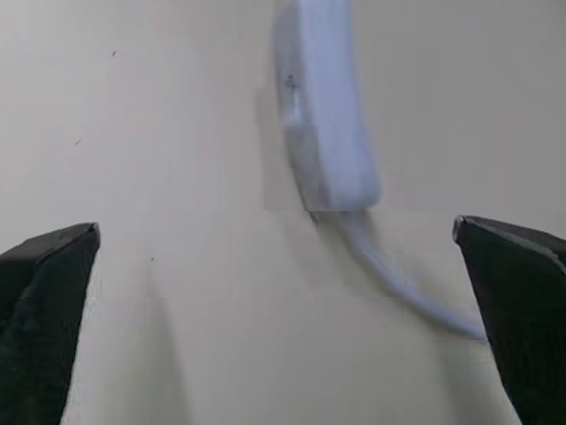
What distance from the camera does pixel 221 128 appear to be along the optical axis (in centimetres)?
17.0

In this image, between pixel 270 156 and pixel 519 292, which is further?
pixel 270 156

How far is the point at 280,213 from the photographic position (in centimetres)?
16.5

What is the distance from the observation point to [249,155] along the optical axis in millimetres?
169

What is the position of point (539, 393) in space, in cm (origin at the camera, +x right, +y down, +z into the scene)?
(3.7, 2.6, 8.1)

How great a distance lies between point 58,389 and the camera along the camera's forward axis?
0.256ft

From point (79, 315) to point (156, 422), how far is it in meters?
0.06

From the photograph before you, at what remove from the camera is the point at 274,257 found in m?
0.16

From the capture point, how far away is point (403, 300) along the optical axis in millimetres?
163

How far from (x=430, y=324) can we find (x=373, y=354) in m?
0.02

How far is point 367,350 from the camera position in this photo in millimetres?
157

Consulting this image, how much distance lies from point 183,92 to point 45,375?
4.65 inches

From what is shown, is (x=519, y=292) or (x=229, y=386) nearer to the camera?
(x=519, y=292)

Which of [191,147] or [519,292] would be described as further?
[191,147]

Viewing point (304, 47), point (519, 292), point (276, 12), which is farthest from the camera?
point (276, 12)

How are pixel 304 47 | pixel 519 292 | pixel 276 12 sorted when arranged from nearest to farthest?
pixel 519 292 → pixel 304 47 → pixel 276 12

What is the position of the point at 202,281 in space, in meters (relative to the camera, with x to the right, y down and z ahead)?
(-0.024, 0.020, 0.154)

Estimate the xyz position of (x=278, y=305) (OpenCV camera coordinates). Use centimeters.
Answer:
(-0.1, 2.7, 15.7)

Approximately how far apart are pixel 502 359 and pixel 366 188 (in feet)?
0.22

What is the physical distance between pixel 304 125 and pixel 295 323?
57mm

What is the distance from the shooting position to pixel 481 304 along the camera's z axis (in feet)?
0.33

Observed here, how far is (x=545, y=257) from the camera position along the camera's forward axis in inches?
3.10

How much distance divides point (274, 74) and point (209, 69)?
22 mm
